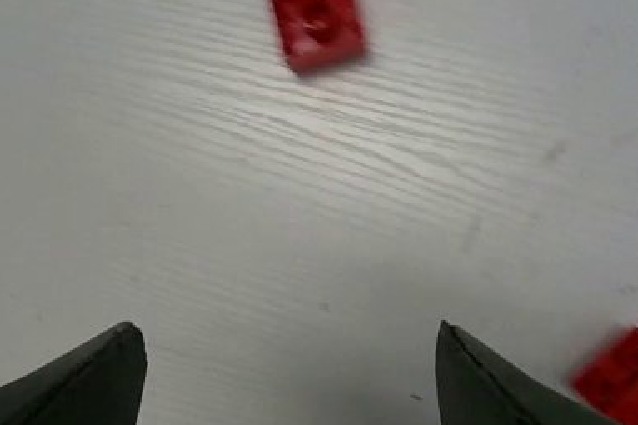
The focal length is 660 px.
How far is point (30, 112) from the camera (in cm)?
27.6
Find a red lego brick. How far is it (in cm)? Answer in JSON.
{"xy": [314, 2], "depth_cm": 23.6}
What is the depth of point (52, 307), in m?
0.282
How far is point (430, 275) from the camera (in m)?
0.260
